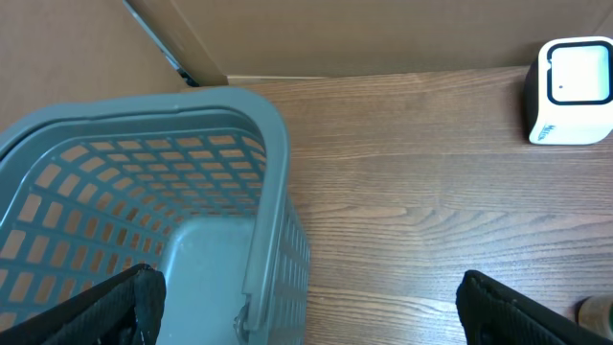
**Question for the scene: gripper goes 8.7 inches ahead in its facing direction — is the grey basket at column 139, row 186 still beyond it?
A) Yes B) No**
A) Yes

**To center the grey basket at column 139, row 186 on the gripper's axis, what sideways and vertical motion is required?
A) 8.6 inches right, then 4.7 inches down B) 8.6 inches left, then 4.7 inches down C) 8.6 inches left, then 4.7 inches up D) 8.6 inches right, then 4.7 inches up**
B) 8.6 inches left, then 4.7 inches down

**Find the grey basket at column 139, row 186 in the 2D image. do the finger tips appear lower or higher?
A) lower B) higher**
A) lower

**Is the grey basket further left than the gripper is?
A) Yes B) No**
A) Yes

